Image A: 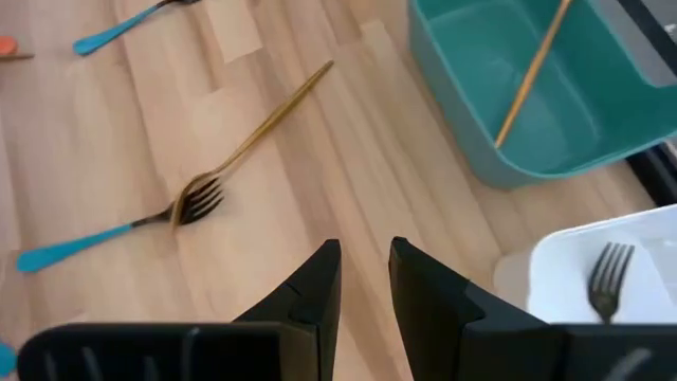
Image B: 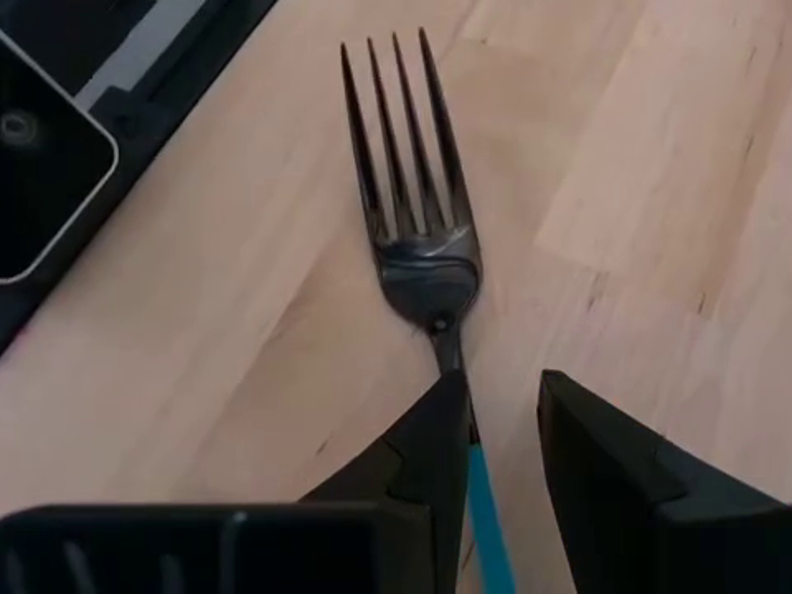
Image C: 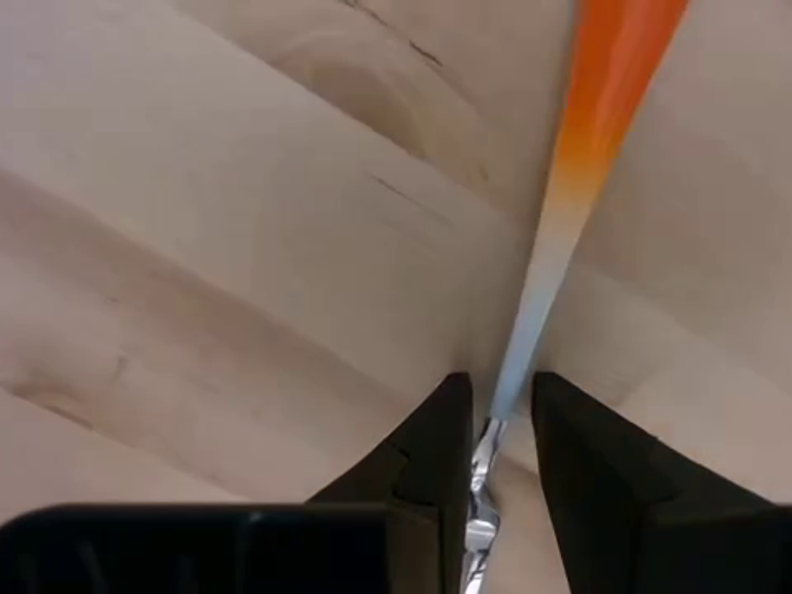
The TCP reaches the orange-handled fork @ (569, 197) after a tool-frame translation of 7 millimeters to the right, 41 millimeters up and 13 millimeters back.
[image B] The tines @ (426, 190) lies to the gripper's left.
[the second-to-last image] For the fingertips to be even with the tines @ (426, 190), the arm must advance 27 millimeters.
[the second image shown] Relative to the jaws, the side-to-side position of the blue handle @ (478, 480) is 7 millimeters to the left.
